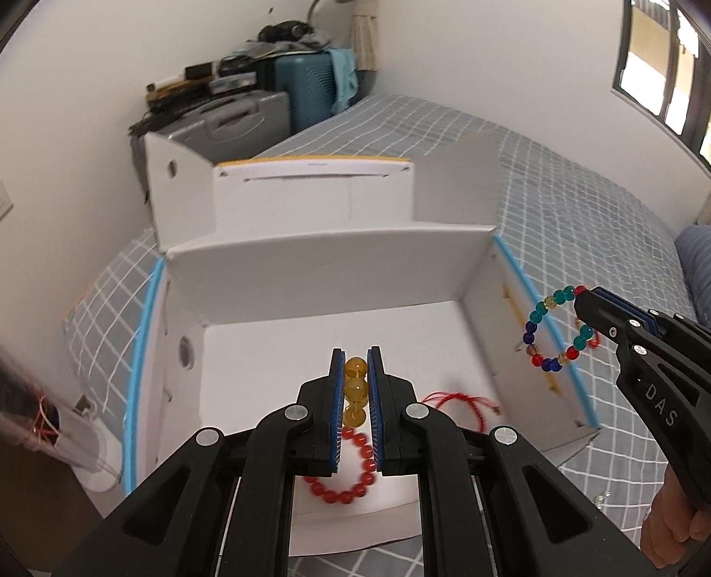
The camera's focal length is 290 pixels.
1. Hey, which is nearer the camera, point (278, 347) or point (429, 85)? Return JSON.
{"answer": "point (278, 347)"}
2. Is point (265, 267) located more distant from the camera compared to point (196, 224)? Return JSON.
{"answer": false}
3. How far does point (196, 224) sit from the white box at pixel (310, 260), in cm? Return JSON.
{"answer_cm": 17.4}
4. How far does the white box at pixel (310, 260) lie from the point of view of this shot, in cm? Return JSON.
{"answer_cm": 26.1}
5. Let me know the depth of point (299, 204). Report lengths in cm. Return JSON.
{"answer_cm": 44.3}
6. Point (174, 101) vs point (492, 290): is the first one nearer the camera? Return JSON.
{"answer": false}
